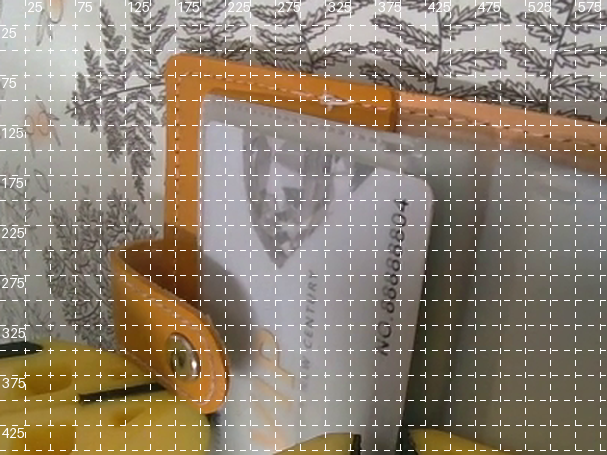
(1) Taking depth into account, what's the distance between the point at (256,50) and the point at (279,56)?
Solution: 0.7 centimeters
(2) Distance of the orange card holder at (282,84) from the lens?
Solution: 10.0 centimeters
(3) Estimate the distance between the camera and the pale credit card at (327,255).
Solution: 9.2 centimeters
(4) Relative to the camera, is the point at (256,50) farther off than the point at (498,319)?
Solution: Yes
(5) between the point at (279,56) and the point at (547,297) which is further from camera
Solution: The point at (279,56)
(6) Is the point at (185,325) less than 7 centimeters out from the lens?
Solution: No
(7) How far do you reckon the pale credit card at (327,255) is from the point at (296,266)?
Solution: 0.8 centimeters
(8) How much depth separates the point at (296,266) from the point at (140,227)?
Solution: 5.2 centimeters
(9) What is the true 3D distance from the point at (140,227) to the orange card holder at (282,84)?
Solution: 6.7 centimeters
